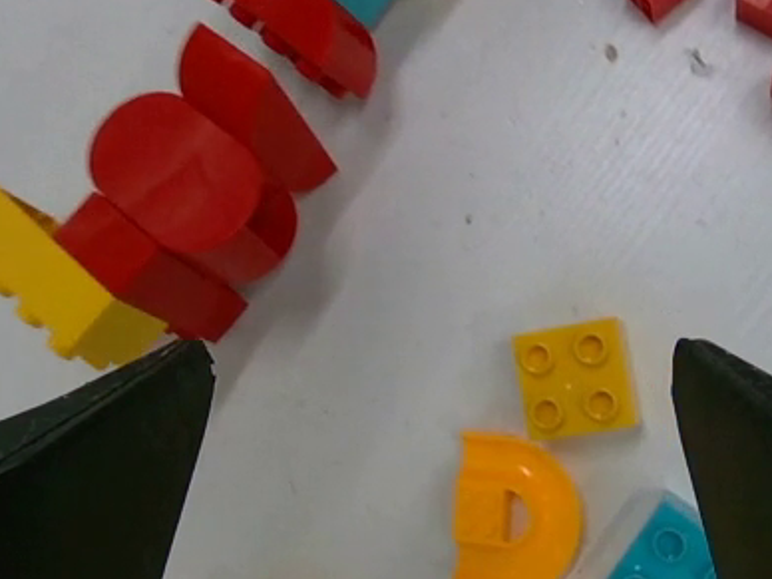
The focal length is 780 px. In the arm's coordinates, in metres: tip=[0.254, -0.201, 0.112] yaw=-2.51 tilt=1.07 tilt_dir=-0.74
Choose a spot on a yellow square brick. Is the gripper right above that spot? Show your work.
Yellow square brick: at (572, 369)
Where the gripper would land: (540, 367)
Offset right in the image ≈ 0.009 m
Offset up in the image ≈ -0.001 m
Image right, in the arm's axes = (cos(yaw), sin(yaw)) = (cos(-2.51), sin(-2.51)) = (-0.807, -0.590)
Image up, in the arm's axes = (-sin(yaw), cos(yaw)) = (0.590, -0.807)
Move = offset right * image right + offset up * image up = 0.009 * (-0.807, -0.590) + (-0.001) * (0.590, -0.807) = (-0.008, -0.005) m
Target = tip + move = (0.254, -0.201) + (-0.008, -0.005) = (0.246, -0.206) m
Length of the move = sqrt((-0.008)^2 + (-0.005)^2) = 0.009 m
Lined up (within 0.02 m)? 0.009 < 0.02, so yes
